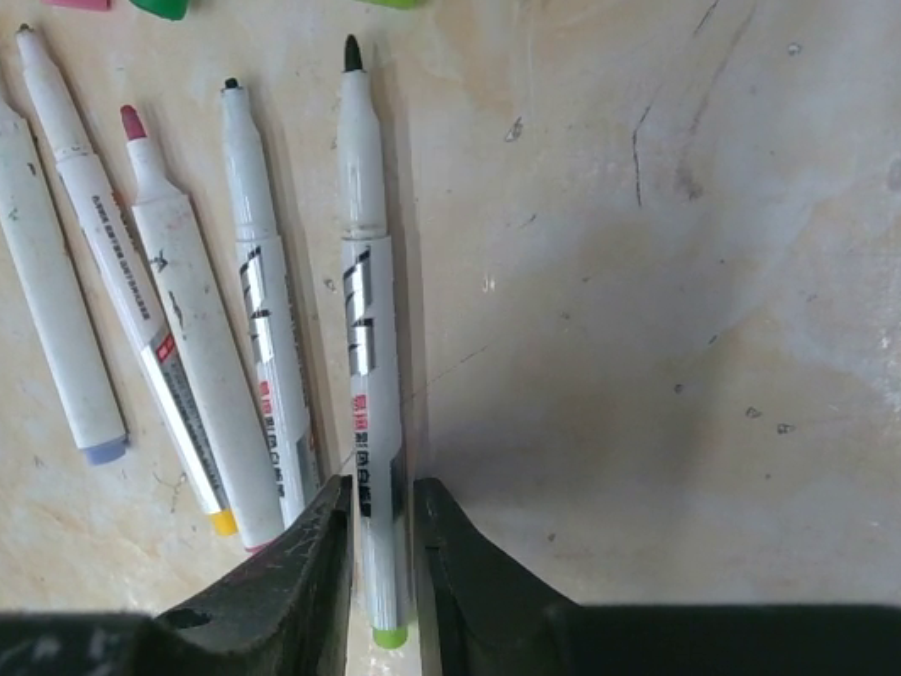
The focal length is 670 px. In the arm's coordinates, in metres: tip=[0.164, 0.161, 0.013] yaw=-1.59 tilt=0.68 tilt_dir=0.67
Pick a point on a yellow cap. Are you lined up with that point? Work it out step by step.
Yellow cap: pixel (222, 520)
Spot straight below the gripper: (388, 488)
Gap right in the picture ≈ -0.048 m
Gap up in the picture ≈ -0.021 m
Picture right, in the arm's axes = (cos(yaw), sin(yaw)) = (cos(-1.59), sin(-1.59)) = (-0.019, -1.000)
Picture up, in the arm's axes = (-sin(yaw), cos(yaw)) = (1.000, -0.019)
Move = gap right · picture right + gap up · picture up = -0.048 · (-0.019, -1.000) + (-0.021) · (1.000, -0.019) = (-0.020, 0.048) m
Goal = tip + move = (0.164, 0.161) + (-0.020, 0.048) = (0.144, 0.209) m
Distance to move = √((-0.020)² + 0.048²) = 0.052 m
Lined up (within 0.02 m)? 0.052 ≥ 0.02, so no
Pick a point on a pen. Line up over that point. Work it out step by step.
Pen: pixel (364, 244)
Spot straight below the gripper: (388, 488)
Gap right in the picture ≈ -0.003 m
Gap up in the picture ≈ 0.054 m
Picture right, in the arm's axes = (cos(yaw), sin(yaw)) = (cos(-1.59), sin(-1.59)) = (-0.019, -1.000)
Picture up, in the arm's axes = (-sin(yaw), cos(yaw)) = (1.000, -0.019)
Move = gap right · picture right + gap up · picture up = -0.003 · (-0.019, -1.000) + 0.054 · (1.000, -0.019) = (0.054, 0.002) m
Goal = tip + move = (0.164, 0.161) + (0.054, 0.002) = (0.218, 0.163) m
Distance to move = √(0.054² + 0.002²) = 0.054 m
Lined up already (within 0.02 m)? 0.054 ≥ 0.02, so no
